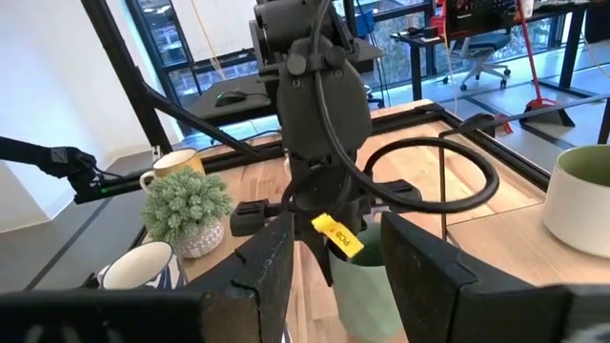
The actual distance between the surface at <507, 16> and the surface at <178, 266> is close to 2.55 m.
Between the surface at <178, 266> and the surface at <255, 219>, the one that comes first in depth is the surface at <255, 219>.
From the look of it, the surface at <548, 151> is 2.12 m from the camera.
Along the viewing axis, the surface at <553, 89> lies beyond the surface at <507, 16> by 0.85 m.
The camera sees the surface at <373, 30> at a depth of 3.34 m.
